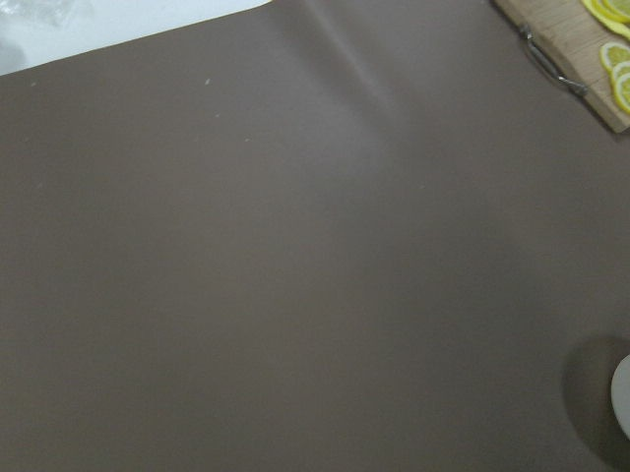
Point 183,52 appears at a camera distance of 44 cm.
Of the pair point 322,402 and point 552,231, the one farther out is point 552,231.
The camera is separated from point 321,159 by 43 cm.
From the viewpoint of this photo, point 75,271 is 36 cm away.
Point 26,409 lies at roughly 32 cm from the camera.
The vector from point 321,159 to point 183,52 has a length of 17 cm.
Seen from the camera, point 256,304 lies at a depth of 37 cm.
Measured in 3D, the distance from point 256,304 to point 75,271 is 14 cm.
